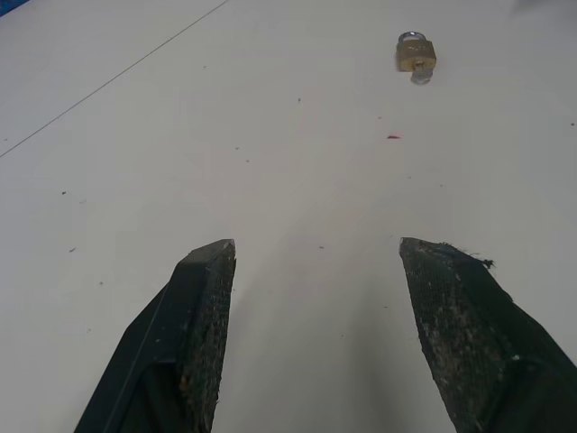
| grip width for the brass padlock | 1.0 in |
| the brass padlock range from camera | 9.3 in |
